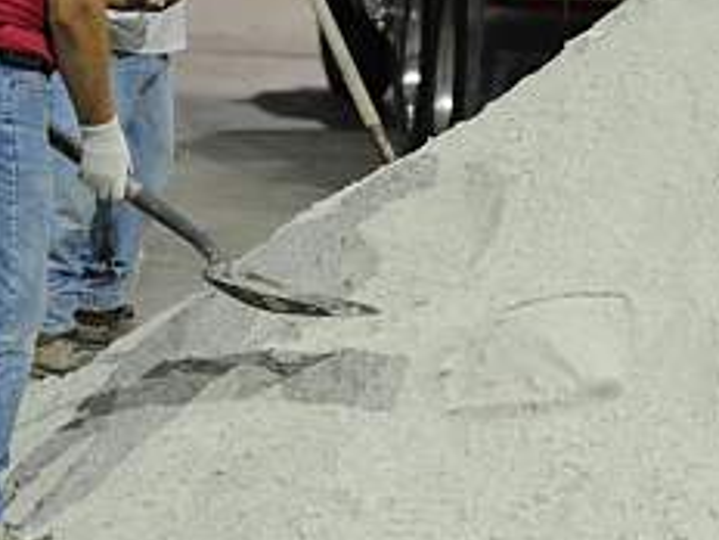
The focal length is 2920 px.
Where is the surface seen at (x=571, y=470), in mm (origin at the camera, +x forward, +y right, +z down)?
(5529, 400, 377)

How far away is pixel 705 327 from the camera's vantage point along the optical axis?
5795 mm

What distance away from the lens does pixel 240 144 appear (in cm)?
1471

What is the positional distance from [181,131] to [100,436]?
9.00 metres

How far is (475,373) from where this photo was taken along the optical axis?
5837 millimetres

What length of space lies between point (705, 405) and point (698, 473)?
0.67 feet

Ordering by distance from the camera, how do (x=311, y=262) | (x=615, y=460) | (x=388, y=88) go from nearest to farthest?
(x=615, y=460)
(x=311, y=262)
(x=388, y=88)

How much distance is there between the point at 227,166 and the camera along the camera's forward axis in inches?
538

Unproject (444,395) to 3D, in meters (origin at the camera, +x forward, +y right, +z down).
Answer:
(5.82, 0.17, 0.25)

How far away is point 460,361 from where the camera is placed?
588cm

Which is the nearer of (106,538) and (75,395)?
(106,538)

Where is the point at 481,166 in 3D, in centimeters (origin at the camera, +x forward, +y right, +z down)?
(678, 28, -24)

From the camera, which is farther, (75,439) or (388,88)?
(388,88)

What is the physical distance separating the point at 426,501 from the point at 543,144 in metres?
1.36

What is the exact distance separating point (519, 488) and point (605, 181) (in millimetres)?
1069

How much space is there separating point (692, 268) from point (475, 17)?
17.3ft

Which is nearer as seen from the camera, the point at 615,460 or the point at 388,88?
the point at 615,460

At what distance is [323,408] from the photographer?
592 cm

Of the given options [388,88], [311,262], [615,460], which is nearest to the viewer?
[615,460]

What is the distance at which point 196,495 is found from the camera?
19.0ft

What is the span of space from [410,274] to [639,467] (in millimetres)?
1097

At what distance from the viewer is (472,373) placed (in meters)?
5.84

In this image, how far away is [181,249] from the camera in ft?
35.0
